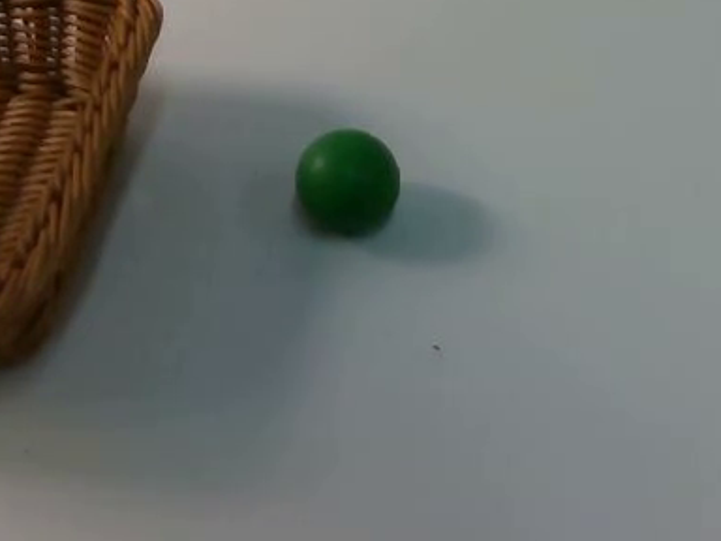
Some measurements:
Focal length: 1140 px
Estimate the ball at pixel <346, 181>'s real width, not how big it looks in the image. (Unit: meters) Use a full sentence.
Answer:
A grasp on the ball at pixel <346, 181> requires a jaw opening of about 0.044 meters.
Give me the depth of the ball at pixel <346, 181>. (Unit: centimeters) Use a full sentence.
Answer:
The estimated depth of the ball at pixel <346, 181> from the camera is 46.5 centimeters.
